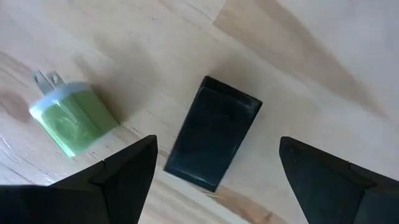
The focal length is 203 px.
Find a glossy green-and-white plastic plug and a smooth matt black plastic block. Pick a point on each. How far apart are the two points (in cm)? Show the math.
Glossy green-and-white plastic plug: at (71, 118), depth ≈ 10.6 cm
Smooth matt black plastic block: at (212, 134), depth ≈ 11.3 cm
Gap across the image ≈ 7.5 cm
Depth gap = 11.3 - 10.6 = 0.7 cm
Total distance = √(gap across the image² + depth gap²) = √(7.5² + 0.7²) = 7.5 cm
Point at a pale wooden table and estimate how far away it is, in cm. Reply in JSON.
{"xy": [299, 74], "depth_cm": 11.7}
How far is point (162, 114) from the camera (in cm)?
13.1
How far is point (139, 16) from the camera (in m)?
0.120
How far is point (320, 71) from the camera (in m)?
0.116
